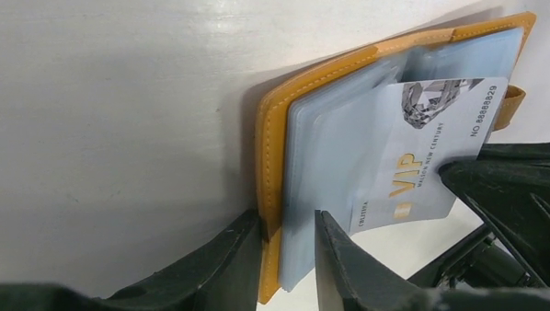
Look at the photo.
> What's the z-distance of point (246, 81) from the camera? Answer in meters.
0.113 m
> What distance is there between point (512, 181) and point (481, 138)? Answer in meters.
0.022 m
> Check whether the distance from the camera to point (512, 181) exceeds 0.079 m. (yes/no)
Yes
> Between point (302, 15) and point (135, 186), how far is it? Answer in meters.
0.065 m
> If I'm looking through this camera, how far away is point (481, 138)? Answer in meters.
0.167 m
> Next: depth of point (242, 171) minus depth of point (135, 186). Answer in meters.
0.024 m
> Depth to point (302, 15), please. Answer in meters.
0.113 m
